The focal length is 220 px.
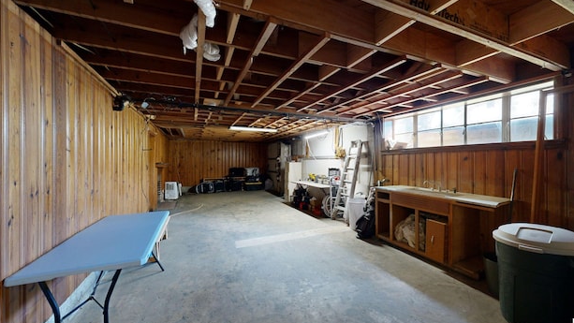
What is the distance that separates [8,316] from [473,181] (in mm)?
4697

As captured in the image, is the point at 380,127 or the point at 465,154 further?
the point at 380,127

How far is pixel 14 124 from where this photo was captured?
1.31 metres

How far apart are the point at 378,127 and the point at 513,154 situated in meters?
2.16

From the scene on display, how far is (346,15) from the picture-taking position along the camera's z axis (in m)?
1.60

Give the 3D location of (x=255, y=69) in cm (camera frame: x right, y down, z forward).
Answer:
(-34, -99, 230)

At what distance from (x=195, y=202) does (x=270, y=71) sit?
617 centimetres

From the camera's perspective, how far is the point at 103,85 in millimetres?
2553

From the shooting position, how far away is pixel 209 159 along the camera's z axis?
10154 millimetres

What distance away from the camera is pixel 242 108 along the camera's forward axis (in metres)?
3.77

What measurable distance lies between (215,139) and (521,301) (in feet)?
32.5

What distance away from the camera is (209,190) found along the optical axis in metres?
9.48

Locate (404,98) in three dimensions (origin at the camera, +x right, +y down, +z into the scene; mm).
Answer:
(1854, -998, 3410)

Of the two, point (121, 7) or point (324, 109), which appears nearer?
point (121, 7)

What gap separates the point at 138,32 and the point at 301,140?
6.53 meters

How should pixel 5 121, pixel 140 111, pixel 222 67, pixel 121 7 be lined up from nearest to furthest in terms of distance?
pixel 5 121
pixel 121 7
pixel 222 67
pixel 140 111

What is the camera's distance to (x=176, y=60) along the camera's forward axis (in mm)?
2153

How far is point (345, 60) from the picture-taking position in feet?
7.06

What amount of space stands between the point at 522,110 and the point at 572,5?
199cm

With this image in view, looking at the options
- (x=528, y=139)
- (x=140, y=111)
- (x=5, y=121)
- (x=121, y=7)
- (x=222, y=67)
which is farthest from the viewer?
(x=140, y=111)

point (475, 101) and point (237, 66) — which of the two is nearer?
point (237, 66)

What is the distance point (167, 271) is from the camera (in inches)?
106

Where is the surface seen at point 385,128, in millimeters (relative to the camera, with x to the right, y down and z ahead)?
(2076, -697, 4549)
